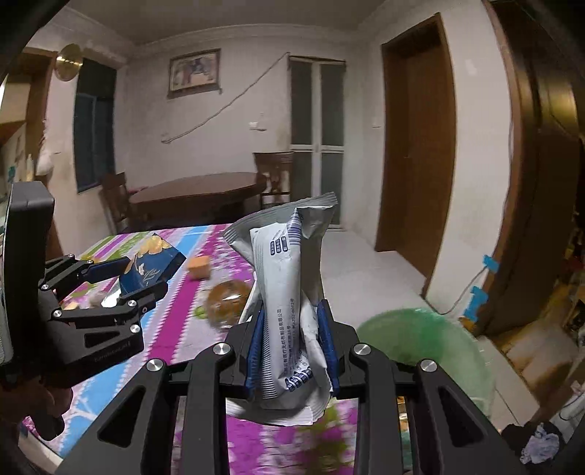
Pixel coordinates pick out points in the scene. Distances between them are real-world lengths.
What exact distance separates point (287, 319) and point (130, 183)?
2.930 m

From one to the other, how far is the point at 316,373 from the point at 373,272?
1913 millimetres

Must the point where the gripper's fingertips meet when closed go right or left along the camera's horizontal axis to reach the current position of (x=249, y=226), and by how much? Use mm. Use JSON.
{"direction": "left", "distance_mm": 29}

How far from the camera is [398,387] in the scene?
0.062 m

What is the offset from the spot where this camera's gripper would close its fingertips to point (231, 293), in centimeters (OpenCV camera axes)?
(-9.1, 2.9, 19.7)

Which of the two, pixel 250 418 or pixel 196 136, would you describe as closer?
pixel 250 418

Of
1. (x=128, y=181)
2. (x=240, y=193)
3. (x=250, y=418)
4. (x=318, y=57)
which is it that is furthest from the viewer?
(x=128, y=181)

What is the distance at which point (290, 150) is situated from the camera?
91.10 inches

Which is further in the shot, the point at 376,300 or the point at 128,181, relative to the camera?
the point at 128,181

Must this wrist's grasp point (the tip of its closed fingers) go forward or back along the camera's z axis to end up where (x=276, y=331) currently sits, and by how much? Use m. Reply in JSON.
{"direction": "back", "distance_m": 0.034}

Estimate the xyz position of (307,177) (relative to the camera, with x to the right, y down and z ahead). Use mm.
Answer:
(185, -841, 2526)

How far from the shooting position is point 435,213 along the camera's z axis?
1549 mm

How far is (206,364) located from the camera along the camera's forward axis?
0.068 metres

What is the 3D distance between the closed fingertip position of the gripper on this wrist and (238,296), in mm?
211

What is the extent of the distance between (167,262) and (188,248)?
0.449 metres

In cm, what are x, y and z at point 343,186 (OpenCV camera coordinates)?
(61.8, -75.5, 257.5)

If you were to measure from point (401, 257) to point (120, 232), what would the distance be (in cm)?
286.3

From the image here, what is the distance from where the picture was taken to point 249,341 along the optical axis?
0.085m

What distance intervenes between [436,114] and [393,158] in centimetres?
64.1

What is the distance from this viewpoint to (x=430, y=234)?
5.395 ft

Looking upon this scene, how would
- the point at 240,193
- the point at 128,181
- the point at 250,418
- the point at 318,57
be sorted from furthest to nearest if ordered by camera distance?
1. the point at 128,181
2. the point at 318,57
3. the point at 240,193
4. the point at 250,418

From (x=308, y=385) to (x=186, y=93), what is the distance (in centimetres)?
274.2

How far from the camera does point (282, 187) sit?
2404 millimetres

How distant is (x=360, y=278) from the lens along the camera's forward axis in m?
1.789

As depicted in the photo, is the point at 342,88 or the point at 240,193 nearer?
the point at 240,193

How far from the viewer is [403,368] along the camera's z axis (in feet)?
0.226

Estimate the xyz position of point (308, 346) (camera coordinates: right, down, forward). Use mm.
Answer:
(7, 43, 94)
